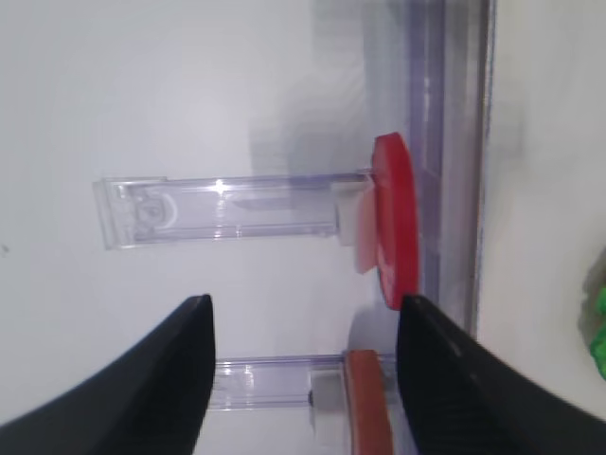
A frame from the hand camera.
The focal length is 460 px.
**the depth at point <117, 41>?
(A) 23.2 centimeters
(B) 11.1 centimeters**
A

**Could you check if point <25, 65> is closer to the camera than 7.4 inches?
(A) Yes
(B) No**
B

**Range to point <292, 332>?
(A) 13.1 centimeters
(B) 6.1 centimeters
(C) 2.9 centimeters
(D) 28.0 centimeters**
D

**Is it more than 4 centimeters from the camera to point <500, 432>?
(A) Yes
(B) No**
A

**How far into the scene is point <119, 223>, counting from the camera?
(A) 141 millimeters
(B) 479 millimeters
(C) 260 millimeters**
C

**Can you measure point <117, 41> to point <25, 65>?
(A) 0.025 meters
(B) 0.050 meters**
B

